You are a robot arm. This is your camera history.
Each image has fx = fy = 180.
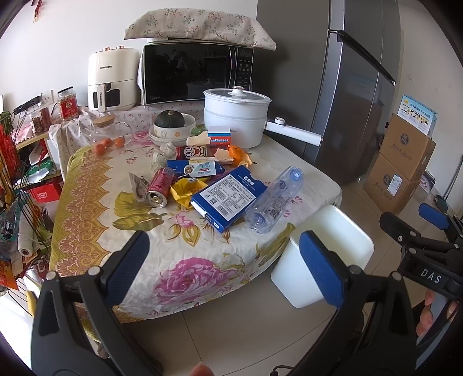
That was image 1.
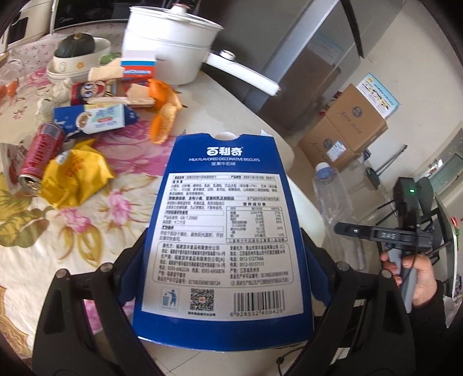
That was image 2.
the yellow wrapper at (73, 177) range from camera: 15.6 centimetres
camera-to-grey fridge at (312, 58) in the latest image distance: 44.1 centimetres
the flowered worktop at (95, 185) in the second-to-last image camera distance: 39.5 centimetres
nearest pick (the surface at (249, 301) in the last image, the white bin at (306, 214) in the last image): The surface at (249, 301) in the last image
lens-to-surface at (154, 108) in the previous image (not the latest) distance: 65.0 centimetres
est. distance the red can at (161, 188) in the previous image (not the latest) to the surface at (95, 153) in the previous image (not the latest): 39.4 centimetres
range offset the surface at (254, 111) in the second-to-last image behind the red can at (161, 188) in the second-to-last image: 16.4 centimetres
